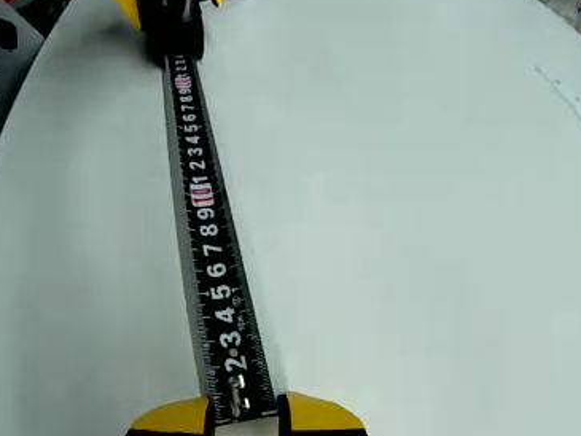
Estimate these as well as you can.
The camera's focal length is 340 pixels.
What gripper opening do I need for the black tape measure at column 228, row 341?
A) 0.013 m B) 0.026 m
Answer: B
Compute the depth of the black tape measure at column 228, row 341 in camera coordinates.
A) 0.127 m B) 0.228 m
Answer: A
